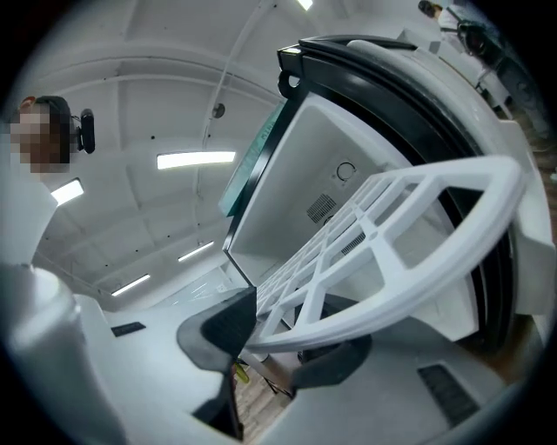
How far does the spot at pixel <274, 176> lie from the point of view of this shot in metres? Answer in JSON.
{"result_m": 0.19}
Which is farther away in this picture, the spot at pixel <269, 180> or the spot at pixel <285, 209>? Answer in JSON.
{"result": "spot at pixel <285, 209>"}
How far apart, point to point, are the spot at pixel <269, 180> and the spot at pixel <171, 157> in metres? Answer in JSON.
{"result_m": 1.75}
Work out which of the spot at pixel <164, 275> and the spot at pixel <171, 157> is closer to the camera. Answer in JSON.
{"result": "spot at pixel <171, 157>"}
Need depth of the spot at pixel <213, 183> from the camera. Measure in metres. Answer in JSON.
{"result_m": 3.05}
the depth at the spot at pixel <203, 282> in metres? Answer in JSON.
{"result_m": 3.63}
